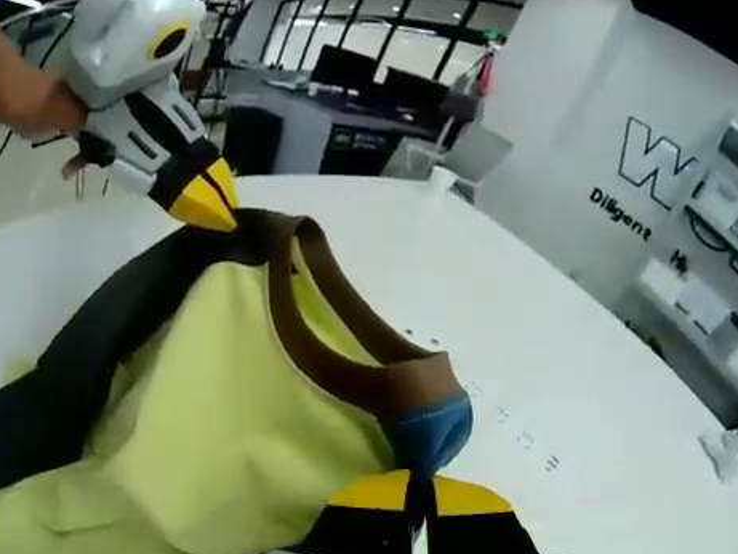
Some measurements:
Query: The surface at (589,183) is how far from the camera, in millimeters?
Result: 1965 mm
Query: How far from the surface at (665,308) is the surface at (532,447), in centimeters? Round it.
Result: 169 cm
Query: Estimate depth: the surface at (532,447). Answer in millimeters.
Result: 297 mm
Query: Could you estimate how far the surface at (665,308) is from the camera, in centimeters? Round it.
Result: 127 cm
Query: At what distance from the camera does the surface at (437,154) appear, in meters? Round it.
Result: 2.27 m
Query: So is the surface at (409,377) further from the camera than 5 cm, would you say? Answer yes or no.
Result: Yes
